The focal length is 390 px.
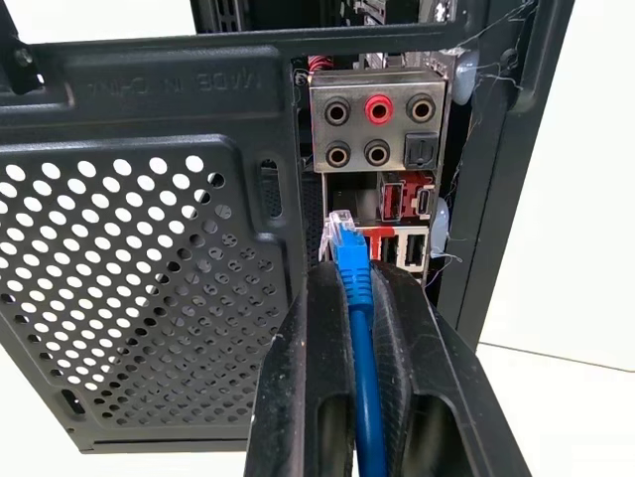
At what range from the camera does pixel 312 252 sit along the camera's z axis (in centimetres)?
13.8

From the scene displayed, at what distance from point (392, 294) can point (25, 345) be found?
155 millimetres

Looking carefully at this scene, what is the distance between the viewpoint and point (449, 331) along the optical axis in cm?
6.8

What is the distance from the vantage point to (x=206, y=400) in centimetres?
17.6

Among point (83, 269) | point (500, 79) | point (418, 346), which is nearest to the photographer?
point (418, 346)

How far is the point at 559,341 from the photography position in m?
0.245

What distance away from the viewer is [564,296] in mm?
249

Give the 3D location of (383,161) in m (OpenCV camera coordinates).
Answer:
(0.020, -0.022, 0.112)

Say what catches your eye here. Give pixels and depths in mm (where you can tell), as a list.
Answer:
- black computer tower (149,248): 129 mm
- blue ethernet cable (352,274)

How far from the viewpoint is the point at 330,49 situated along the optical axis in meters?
0.098

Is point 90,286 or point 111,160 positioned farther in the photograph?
point 90,286

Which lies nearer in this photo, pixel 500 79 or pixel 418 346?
pixel 418 346

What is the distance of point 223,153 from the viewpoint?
0.110 m

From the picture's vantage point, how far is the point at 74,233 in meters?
0.124

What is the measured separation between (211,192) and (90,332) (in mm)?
82

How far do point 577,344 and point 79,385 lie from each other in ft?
0.911

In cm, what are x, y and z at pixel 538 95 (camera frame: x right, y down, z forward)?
(5.9, -3.7, 10.1)

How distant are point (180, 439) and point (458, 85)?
0.198m
